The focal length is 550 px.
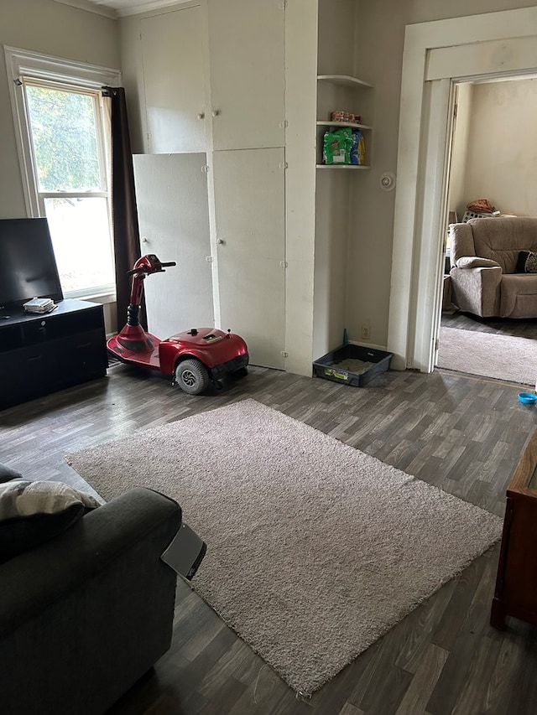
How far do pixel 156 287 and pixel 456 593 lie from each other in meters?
3.62

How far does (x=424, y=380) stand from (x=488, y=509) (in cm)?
173

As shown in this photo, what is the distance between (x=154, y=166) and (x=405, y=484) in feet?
10.9

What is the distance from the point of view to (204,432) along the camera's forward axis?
11.1 feet

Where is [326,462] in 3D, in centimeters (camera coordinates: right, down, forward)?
(32, 58, 301)

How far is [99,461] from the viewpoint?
302cm

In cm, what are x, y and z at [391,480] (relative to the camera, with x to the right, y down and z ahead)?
(63, 64, 282)

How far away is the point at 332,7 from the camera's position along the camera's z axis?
12.2 ft

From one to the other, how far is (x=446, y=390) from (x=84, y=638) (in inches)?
126

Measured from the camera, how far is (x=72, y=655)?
135cm

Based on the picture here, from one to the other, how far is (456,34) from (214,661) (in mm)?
3885

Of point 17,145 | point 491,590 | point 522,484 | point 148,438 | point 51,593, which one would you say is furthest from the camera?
point 17,145

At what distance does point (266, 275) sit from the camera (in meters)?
4.30

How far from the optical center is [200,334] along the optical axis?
13.4 feet

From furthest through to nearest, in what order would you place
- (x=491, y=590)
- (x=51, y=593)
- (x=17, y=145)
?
(x=17, y=145) > (x=491, y=590) > (x=51, y=593)

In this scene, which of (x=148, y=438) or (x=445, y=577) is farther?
(x=148, y=438)

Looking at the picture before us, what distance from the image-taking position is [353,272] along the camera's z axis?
4512 millimetres

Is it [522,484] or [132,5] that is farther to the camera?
[132,5]

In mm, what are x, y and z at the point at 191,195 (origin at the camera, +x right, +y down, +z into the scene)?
(-628, -1324, 4465)

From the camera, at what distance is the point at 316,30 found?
11.9 ft

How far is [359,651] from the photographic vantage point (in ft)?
5.94

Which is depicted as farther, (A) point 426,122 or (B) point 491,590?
(A) point 426,122

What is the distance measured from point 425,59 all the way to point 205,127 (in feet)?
5.62
